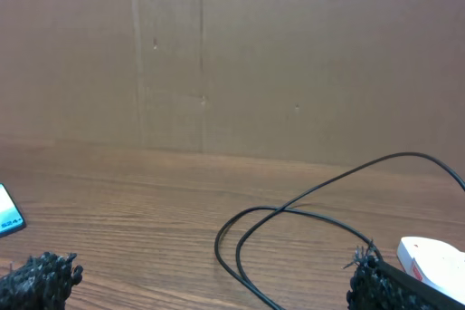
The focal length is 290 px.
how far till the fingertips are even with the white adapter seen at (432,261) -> 0.15 meters or so.
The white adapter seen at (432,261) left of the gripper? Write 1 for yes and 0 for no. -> 0
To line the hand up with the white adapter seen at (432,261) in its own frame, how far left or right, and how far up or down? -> The gripper should go 0.22 meters to the right and 0.14 meters down.
